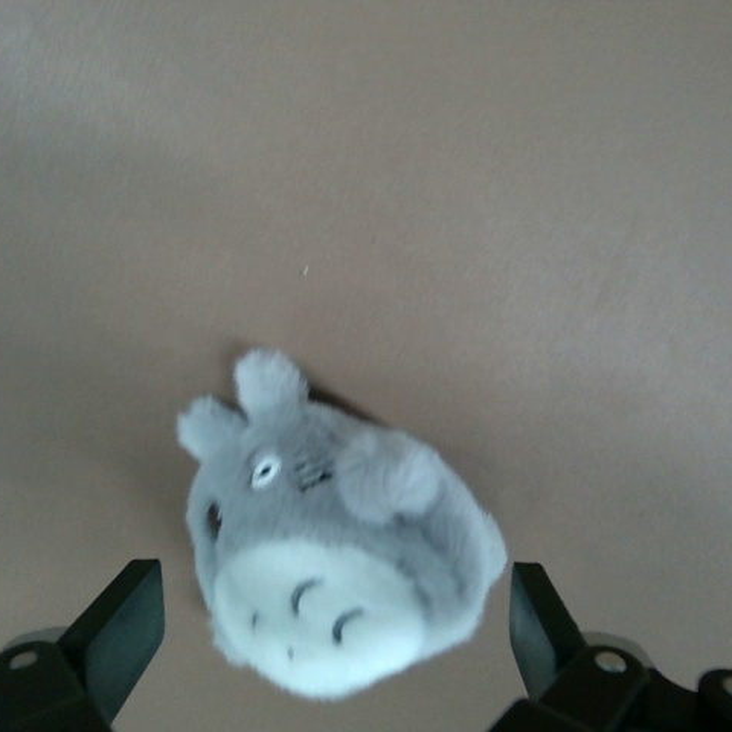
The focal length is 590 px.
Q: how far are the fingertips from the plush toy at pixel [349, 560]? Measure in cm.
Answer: 2.2
